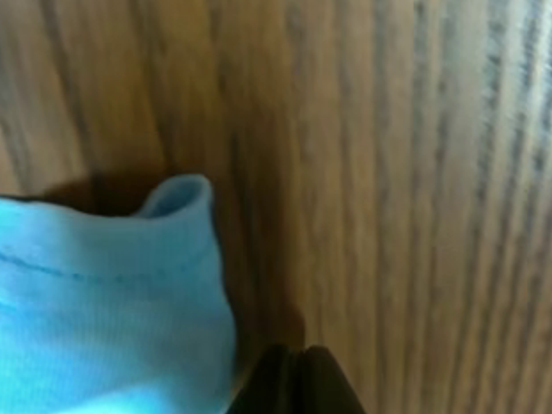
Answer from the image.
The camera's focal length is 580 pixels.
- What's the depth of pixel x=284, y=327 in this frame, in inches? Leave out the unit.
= 3.9
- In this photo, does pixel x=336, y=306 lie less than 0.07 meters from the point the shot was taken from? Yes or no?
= No.
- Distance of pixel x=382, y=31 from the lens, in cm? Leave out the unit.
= 7.4
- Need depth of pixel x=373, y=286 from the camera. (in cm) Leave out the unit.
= 9.5
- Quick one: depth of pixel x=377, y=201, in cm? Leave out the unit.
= 8.7
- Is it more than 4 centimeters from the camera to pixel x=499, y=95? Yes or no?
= Yes.
